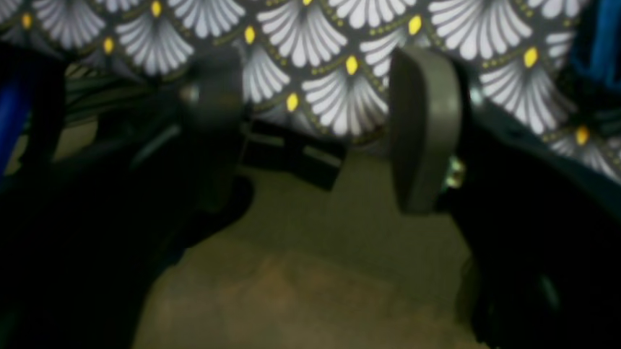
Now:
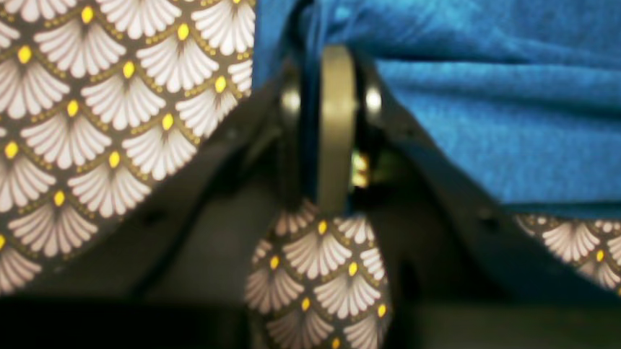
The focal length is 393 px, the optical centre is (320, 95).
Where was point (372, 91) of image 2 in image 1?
moved
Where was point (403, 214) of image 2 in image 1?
on the gripper
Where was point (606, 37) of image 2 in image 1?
out of view
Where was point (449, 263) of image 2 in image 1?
on the gripper
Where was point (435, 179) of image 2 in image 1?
on the gripper
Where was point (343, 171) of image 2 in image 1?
on the gripper
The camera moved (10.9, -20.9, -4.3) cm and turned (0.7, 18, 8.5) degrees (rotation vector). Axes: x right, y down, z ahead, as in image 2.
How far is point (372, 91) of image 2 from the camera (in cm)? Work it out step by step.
Same point in image 1: it moved, so can't triangulate
Estimated depth ≈ 9.7 cm
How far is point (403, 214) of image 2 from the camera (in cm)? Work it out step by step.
Same point in image 1: it moves with the camera, so can't triangulate
Estimated depth ≈ 8.2 cm
